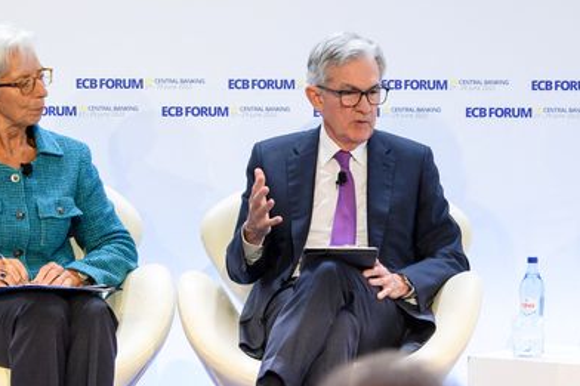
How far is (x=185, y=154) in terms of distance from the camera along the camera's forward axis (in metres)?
10.8

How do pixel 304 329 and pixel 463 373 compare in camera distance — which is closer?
pixel 304 329

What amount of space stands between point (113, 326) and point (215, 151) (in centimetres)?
245

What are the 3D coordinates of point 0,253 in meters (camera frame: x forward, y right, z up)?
(8.92, -0.85, -0.18)

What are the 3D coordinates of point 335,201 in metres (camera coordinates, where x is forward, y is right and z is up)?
(9.20, 0.14, -0.03)

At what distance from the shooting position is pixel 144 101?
1074 centimetres

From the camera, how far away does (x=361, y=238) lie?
9106 millimetres

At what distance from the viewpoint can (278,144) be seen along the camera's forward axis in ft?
30.5

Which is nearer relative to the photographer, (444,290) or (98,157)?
(444,290)

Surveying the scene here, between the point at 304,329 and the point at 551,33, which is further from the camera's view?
the point at 551,33

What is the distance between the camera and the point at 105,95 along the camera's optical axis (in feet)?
35.2

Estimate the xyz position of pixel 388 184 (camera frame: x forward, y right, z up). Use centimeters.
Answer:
(916, 30, 3)

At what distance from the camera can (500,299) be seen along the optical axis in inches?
432

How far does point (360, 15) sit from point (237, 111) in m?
0.56

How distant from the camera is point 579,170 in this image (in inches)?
429

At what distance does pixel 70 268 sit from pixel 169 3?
81.9 inches

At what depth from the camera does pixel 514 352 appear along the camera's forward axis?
31.9 ft

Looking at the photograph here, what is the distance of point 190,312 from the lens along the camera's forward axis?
897 cm

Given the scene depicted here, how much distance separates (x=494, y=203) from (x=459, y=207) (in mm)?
134

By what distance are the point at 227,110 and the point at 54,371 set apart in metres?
2.76

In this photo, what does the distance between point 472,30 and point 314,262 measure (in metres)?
2.35
